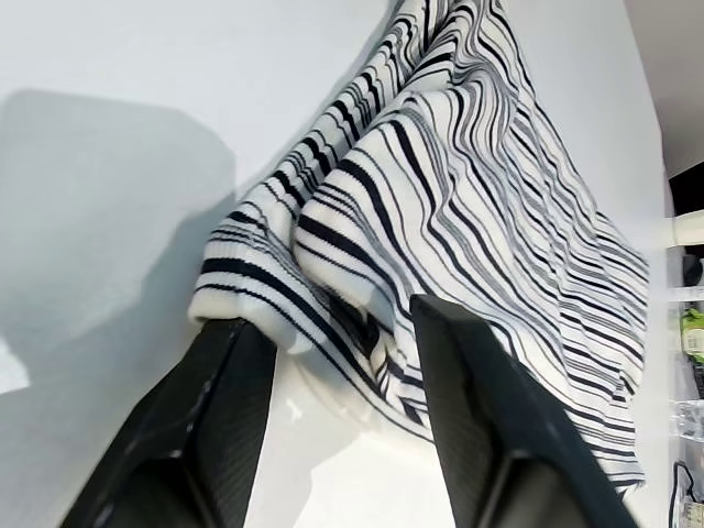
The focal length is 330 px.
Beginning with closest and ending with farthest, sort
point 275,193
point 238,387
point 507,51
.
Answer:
point 238,387 < point 275,193 < point 507,51

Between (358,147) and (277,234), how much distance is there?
4.4 cm

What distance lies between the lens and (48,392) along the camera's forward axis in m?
0.074

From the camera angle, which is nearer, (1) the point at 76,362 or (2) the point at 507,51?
(1) the point at 76,362

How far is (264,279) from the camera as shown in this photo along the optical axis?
85 mm

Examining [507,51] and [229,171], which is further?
[507,51]

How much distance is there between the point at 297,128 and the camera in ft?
0.405

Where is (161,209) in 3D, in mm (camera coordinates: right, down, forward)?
(-51, -20, 90)

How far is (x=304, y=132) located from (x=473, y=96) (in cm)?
9.9

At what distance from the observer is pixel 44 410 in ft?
0.241

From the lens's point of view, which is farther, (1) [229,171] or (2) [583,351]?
(2) [583,351]

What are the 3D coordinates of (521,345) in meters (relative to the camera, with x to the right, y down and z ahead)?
(0.098, 0.035, 0.190)

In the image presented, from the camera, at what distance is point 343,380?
110 millimetres

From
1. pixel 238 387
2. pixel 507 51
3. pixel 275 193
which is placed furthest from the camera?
pixel 507 51

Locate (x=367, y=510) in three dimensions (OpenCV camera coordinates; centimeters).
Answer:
(0.7, 8.6, 12.7)

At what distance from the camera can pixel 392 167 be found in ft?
0.403

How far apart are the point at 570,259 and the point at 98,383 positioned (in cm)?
31.7

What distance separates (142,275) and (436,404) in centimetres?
8.0

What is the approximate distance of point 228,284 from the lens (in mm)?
80

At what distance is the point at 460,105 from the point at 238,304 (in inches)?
5.69

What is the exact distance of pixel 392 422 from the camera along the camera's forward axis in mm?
129

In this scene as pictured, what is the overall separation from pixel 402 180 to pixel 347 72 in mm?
60

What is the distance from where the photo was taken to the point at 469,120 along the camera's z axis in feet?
0.552
